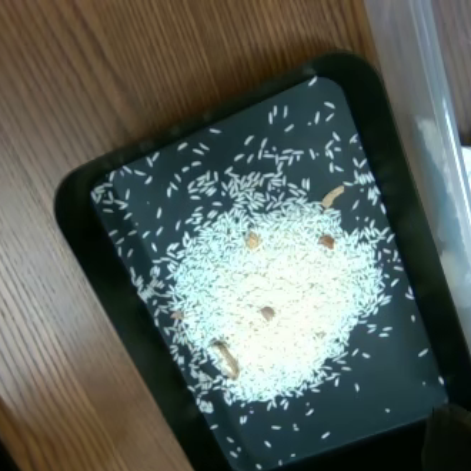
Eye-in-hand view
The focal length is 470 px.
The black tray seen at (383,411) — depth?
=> 33.3 cm.
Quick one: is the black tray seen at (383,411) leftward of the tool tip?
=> No.
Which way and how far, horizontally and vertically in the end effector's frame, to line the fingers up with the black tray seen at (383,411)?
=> 12.8 cm to the right / 17.4 cm down.
